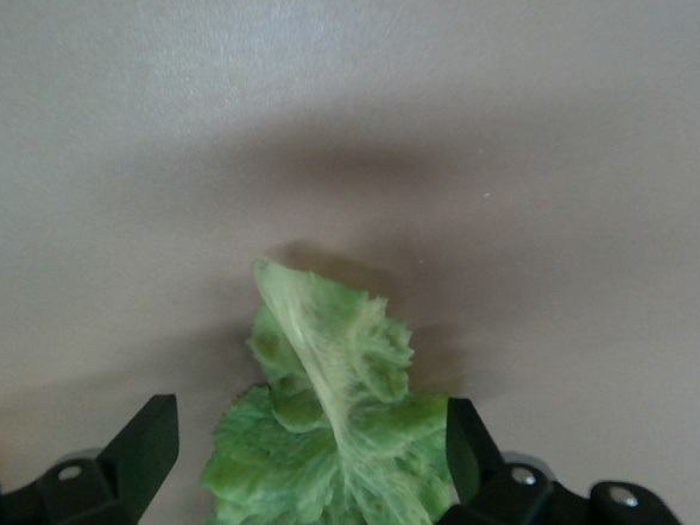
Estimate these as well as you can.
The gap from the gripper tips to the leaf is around 3.4 cm.
